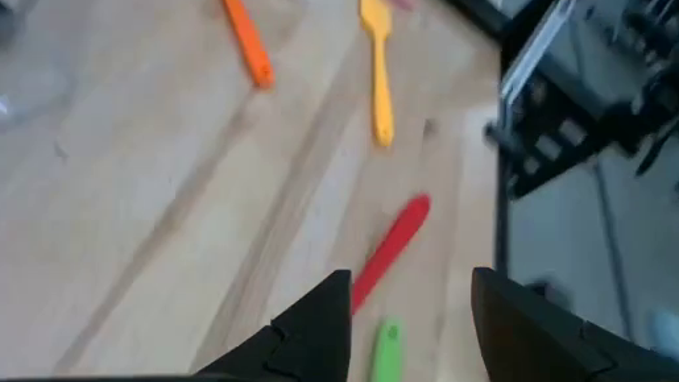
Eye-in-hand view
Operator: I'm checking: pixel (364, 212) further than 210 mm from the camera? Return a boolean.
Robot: true
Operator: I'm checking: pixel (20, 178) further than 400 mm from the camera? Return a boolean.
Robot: false
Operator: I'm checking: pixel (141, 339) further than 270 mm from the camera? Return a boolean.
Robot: false
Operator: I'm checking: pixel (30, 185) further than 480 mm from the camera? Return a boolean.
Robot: false
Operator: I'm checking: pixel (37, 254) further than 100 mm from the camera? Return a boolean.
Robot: true
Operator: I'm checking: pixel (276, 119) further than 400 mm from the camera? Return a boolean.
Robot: false
